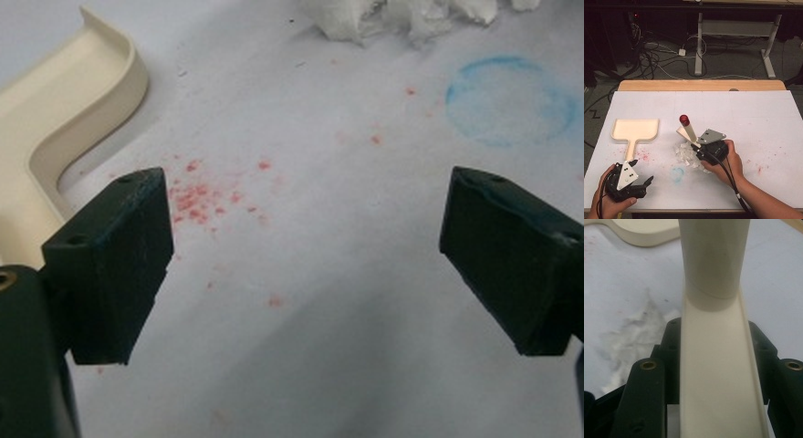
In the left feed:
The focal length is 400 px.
- From the camera's point of view, is point <413, 163> more than 230mm away? True or false?
- false
- How far does the white table at <338, 365> lie from the point of view of this shot in mm? A rough figure will do.
- 117mm
- depth check: point <380, 132> beyond point <273, 369>? True or false?
- true
